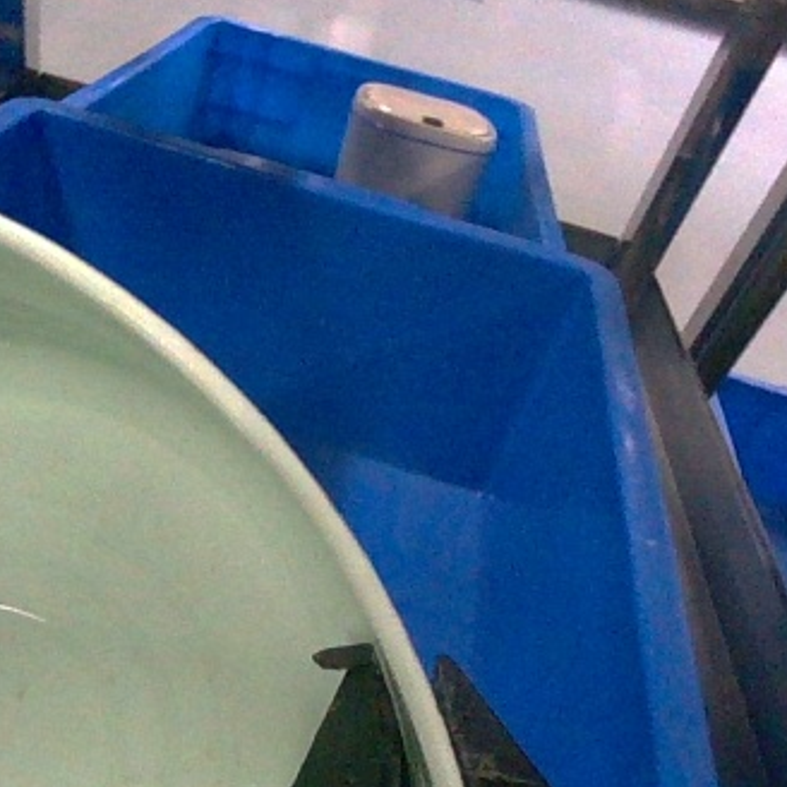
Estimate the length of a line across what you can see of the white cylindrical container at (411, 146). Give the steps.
Actual size ≈ 12.6 cm
Edge pixels: (350, 126), (484, 171)
Size in pixels = √((484 − 350)² + (171 − 126)²) = 141 px
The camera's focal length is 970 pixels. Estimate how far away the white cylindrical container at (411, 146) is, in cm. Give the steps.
Depth = focal length × actual size ÷ size in pixels = 970 × 12.6 ÷ 141 = 86.7 cm
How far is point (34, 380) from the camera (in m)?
0.10
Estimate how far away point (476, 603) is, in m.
0.55
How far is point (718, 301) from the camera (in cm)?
93.5
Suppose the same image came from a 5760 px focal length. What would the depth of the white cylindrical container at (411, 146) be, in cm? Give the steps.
Depth = focal length × actual size ÷ size in pixels = 5760 × 12.6 ÷ 141 = 514.7 cm
